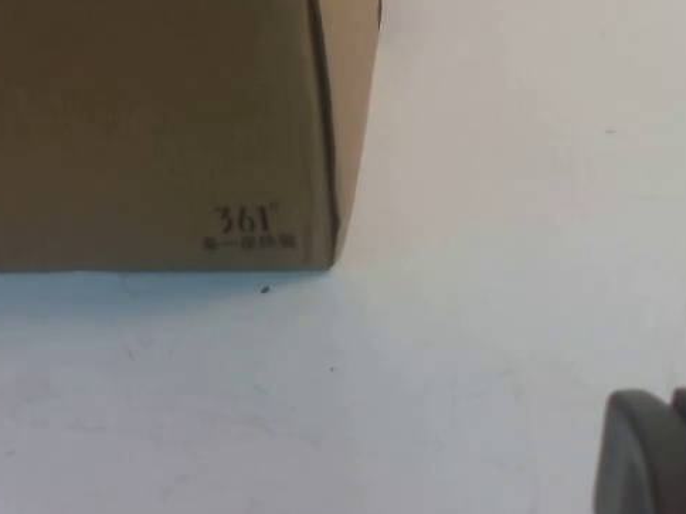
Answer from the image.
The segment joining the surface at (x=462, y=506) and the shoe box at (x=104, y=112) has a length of 0.17 metres.
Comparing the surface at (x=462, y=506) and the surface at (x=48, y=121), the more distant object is the surface at (x=48, y=121).
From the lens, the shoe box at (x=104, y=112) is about 0.28 metres away.
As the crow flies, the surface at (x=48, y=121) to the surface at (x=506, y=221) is 0.18 metres.
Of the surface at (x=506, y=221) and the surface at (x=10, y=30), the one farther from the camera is the surface at (x=506, y=221).
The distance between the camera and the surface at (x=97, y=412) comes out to 0.27 metres.
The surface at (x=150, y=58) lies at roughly 0.27 metres from the camera.
